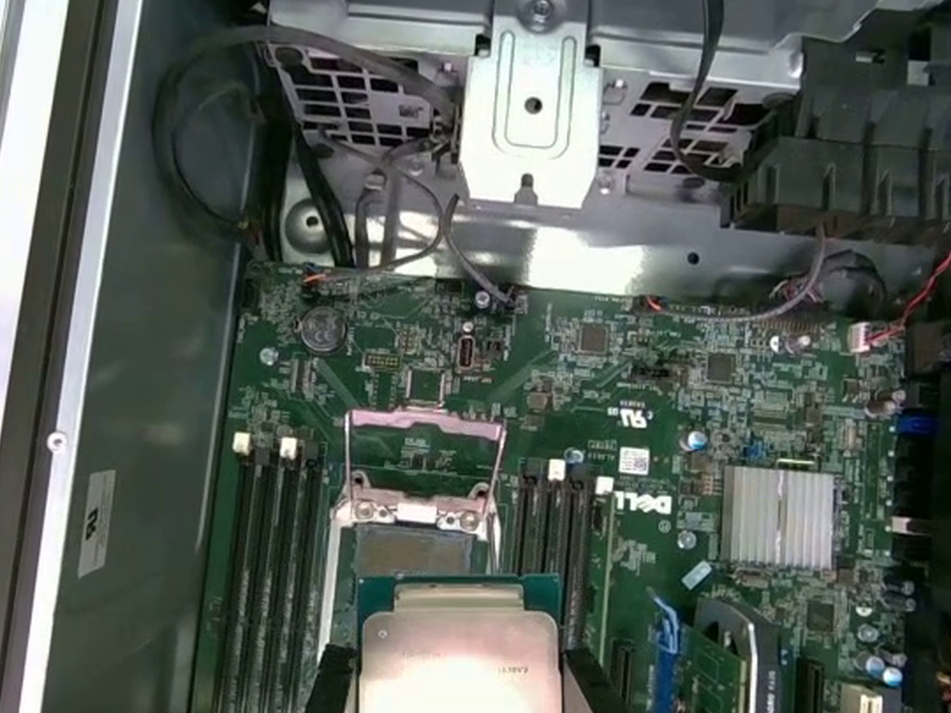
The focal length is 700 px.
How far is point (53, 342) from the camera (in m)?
0.168
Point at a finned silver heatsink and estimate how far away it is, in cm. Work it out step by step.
Position in the image: (777, 516)
Edge pixels: (723, 514), (833, 523)
Span in pixels = sqrt((833 - 723)**2 + (523 - 514)**2) = 110 px
Actual span ~ 4.7 cm
Depth = focal length * actual span / span in pixels = 700 * 4.7 / 110 = 29.9 cm
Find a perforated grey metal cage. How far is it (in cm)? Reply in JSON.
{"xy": [536, 83], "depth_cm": 24.4}
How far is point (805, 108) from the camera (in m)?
0.245
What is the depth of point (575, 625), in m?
0.303
